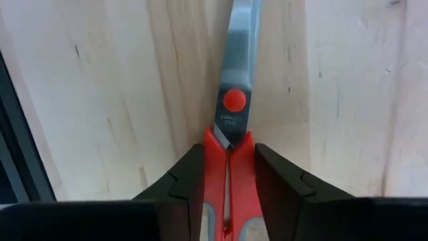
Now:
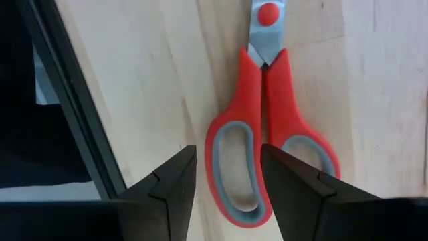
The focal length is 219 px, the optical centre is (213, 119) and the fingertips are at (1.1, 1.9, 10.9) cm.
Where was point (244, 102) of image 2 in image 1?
[206, 183]
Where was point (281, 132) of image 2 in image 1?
[241, 213]
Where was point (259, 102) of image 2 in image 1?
[222, 183]
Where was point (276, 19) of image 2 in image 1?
[242, 105]
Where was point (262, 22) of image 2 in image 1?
[228, 107]
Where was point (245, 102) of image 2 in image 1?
[207, 182]
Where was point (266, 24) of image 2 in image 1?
[232, 110]
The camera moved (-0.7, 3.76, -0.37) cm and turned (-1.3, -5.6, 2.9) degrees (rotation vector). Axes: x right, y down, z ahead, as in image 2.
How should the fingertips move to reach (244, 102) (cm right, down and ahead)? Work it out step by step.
Same point in image 1: (206, 183)
Lens distortion: small
Without the rotation = (206, 183) rotated by (1.3, 5.6, -2.9) degrees = (231, 178)
Disparity in y = 178 - 102 = 76 px
Pixels from centre = 178 - 119 = 59 px
Depth = (focal length * move down - pixels from centre * move ahead) / disparity = (219 * 3.76 - 59 * (-0.37)) / 76 = (823.44 - (-21.83)) / 76 = 845.27 / 76 = 11.1 cm
Right of the camera = (x - centre x) * depth / focal length = (244 - 213) * 11.1 / 219 = 1.6 cm
Down from the camera = (y - centre y) * depth / focal length = (102 - 119) * 11.1 / 219 = -0.9 cm
Offset = (right, down, depth) - fingertips = (1.6, -0.9, 11.1) - (1.1, 1.9, 10.9) = (0.5, -2.8, 0.2) cm
Between the fingers? no
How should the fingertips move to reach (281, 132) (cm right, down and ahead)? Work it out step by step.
Same point in image 1: (241, 213)
Lens distortion: small
Without the rotation = (241, 213) rotated by (1.3, 5.6, -2.9) degrees = (267, 207)
Disparity in y = 207 - 132 = 75 px
Pixels from centre = 207 - 119 = 88 px
Depth = (focal length * move down - pixels from centre * move ahead) / disparity = (219 * 3.76 - 88 * (-0.37)) / 75 = (823.44 - (-32.56)) / 75 = 856 / 75 = 11.4 cm
Right of the camera = (x - centre x) * depth / focal length = (281 - 213) * 11.4 / 219 = 3.5 cm
Down from the camera = (y - centre y) * depth / focal length = (132 - 119) * 11.4 / 219 = 0.7 cm
Offset = (right, down, depth) - fingertips = (3.5, 0.7, 11.4) - (1.1, 1.9, 10.9) = (2.4, -1.2, 0.5) cm
Between the fingers? maybe
